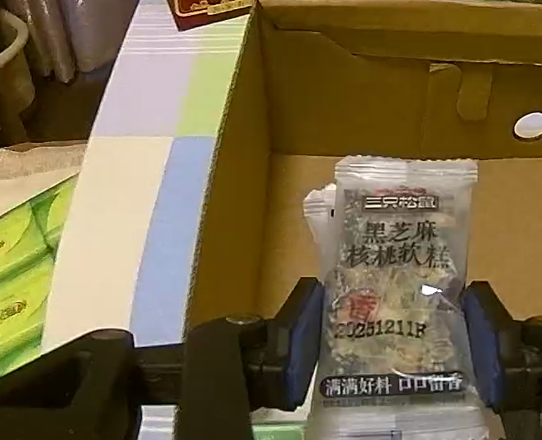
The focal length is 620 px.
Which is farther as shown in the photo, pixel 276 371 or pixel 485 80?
pixel 485 80

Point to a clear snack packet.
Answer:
[401,281]

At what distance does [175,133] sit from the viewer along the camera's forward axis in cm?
45.0

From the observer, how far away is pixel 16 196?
769mm

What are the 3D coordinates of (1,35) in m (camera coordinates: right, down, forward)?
(-0.718, -0.443, 1.441)

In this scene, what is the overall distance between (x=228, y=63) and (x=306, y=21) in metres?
0.17

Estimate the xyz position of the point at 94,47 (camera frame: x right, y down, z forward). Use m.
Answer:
(-0.508, -0.462, 1.632)

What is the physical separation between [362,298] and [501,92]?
257mm

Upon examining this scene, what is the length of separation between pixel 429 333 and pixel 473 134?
0.28 metres

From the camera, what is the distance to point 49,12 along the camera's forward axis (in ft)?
4.92

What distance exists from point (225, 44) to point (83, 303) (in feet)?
0.83

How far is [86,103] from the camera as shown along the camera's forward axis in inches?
63.87

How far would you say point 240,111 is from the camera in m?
0.30

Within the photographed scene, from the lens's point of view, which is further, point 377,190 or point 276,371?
point 377,190

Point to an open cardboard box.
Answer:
(231,149)

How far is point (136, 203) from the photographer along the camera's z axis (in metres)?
0.41

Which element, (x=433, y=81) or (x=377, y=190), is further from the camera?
(x=433, y=81)

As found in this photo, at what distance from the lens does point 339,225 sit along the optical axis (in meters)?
0.16

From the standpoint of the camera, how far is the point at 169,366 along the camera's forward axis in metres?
0.10
